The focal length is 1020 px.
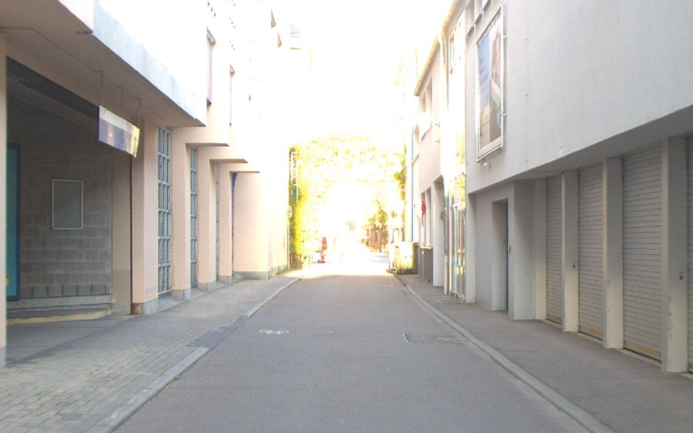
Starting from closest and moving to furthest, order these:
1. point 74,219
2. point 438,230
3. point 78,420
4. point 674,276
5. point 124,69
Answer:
1. point 78,420
2. point 674,276
3. point 124,69
4. point 74,219
5. point 438,230

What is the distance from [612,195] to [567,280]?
2863 millimetres

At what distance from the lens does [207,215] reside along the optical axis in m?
29.2

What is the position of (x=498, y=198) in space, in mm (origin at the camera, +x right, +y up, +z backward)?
(3288, 377, -21982)

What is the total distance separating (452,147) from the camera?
1147 inches

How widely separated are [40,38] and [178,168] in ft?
42.4

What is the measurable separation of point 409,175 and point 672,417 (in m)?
43.5

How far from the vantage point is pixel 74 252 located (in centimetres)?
1892

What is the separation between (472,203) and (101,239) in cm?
982

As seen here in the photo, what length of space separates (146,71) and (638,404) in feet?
27.1

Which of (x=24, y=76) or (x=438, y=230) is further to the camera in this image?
(x=438, y=230)

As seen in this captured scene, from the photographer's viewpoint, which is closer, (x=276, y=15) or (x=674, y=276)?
(x=674, y=276)

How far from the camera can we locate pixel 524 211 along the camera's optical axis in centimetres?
1979

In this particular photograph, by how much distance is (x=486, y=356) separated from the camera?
14.1 metres

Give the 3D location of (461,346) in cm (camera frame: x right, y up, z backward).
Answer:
(174, -187, -1531)

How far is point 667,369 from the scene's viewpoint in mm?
11590

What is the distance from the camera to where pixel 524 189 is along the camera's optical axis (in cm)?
1979

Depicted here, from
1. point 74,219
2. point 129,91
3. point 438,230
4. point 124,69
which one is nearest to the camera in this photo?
point 124,69

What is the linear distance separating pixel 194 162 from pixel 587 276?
14.4 m

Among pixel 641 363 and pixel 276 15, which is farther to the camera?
pixel 276 15

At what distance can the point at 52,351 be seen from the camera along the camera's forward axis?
12984 mm

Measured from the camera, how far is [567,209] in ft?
55.8

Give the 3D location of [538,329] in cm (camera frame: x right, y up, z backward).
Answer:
(322, -181, -1700)
